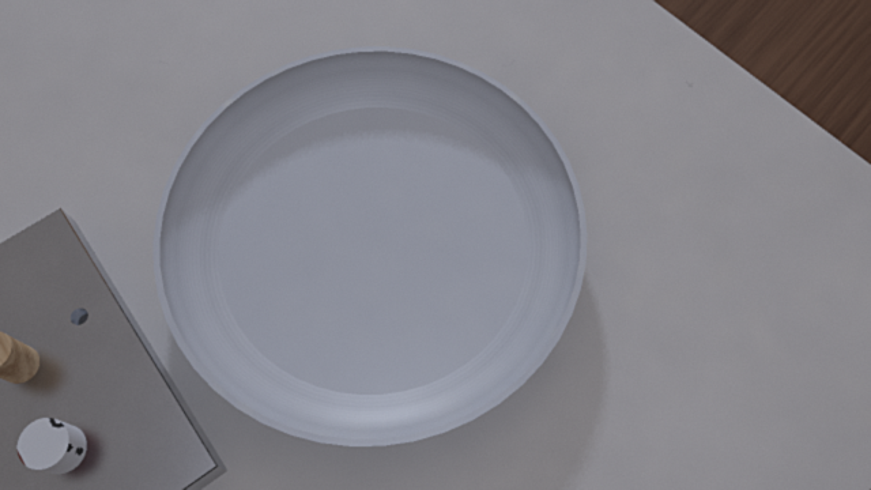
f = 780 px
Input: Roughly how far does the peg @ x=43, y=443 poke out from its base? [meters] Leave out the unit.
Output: 0.014
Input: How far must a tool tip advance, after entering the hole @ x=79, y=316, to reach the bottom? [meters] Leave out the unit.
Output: 0.006
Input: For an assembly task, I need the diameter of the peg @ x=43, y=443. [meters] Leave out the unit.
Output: 0.016
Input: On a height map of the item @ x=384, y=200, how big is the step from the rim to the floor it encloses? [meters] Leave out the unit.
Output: 0.014
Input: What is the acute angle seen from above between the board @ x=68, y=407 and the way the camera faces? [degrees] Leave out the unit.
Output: 37
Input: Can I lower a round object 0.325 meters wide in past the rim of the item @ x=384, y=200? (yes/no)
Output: no
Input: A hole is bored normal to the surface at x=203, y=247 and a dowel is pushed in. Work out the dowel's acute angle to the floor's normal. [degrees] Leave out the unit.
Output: 25
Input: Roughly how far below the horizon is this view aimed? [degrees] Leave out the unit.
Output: 68
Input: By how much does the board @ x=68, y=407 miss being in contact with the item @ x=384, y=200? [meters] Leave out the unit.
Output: 0.011
